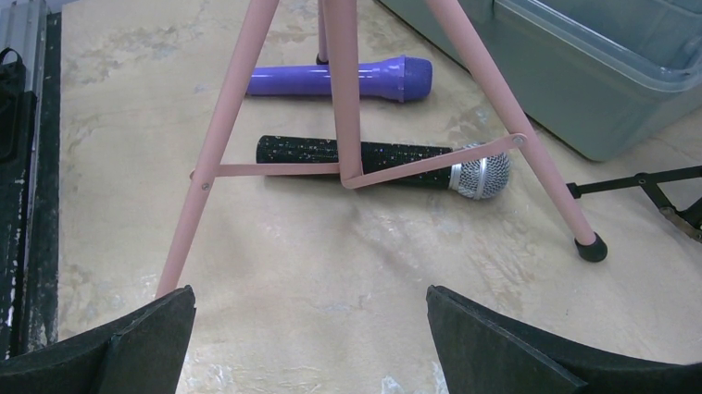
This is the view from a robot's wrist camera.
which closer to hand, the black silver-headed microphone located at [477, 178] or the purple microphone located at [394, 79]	the black silver-headed microphone
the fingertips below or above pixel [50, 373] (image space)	above
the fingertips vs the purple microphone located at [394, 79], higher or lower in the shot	lower
